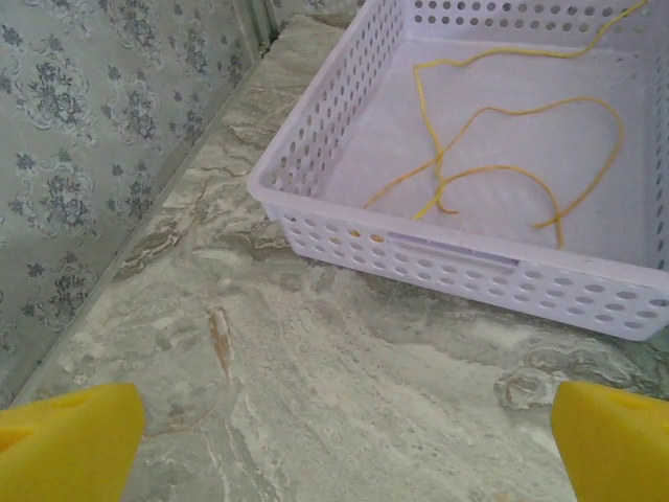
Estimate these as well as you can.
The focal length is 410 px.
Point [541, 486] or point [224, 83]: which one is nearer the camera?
Point [541, 486].
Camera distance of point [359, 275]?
297 millimeters.
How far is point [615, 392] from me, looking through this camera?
82 millimeters.
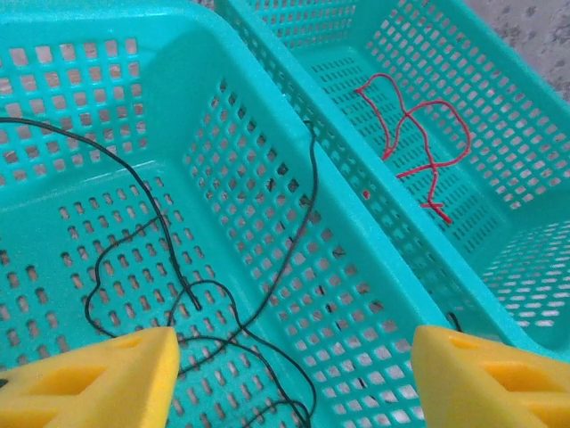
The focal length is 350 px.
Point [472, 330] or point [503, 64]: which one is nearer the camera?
Point [472, 330].
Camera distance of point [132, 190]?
242 millimeters.
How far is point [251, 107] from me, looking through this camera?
189 millimeters.
